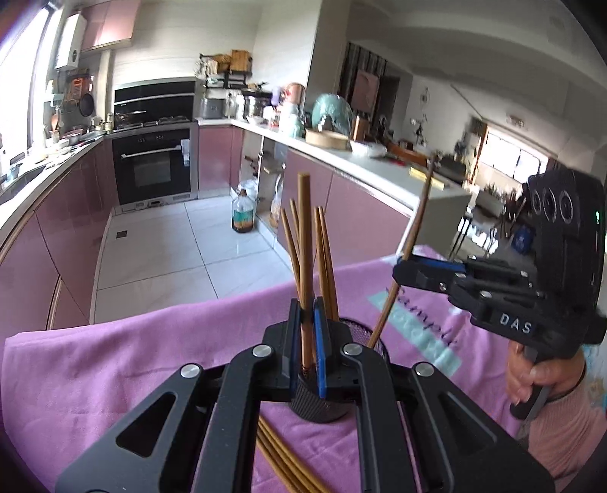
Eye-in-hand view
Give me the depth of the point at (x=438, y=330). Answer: About 12.8 inches.
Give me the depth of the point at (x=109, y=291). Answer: About 39.8 inches.
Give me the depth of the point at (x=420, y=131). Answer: About 145.5 inches.
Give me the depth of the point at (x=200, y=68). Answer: About 66.9 inches.
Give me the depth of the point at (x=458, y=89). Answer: About 118.7 inches.
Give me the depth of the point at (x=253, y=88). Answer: About 64.3 inches.
